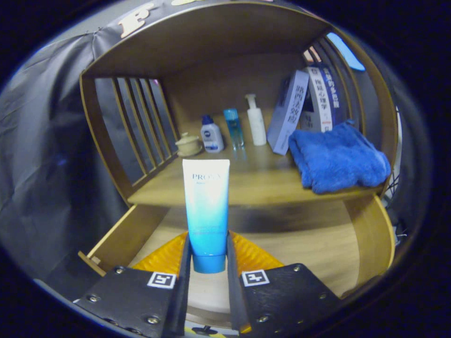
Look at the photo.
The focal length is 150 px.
Input: If someone wrongly assumed the white-to-blue tube and the white-and-blue bottle seen at column 210, row 129 were equally far from the camera, would they underestimate or overestimate how big the white-and-blue bottle seen at column 210, row 129 is compared with the white-to-blue tube?
Output: underestimate
Input: With only the camera's flash as light, would the white-and-blue bottle seen at column 210, row 129 receive more flash light than the white-to-blue tube?
Output: no
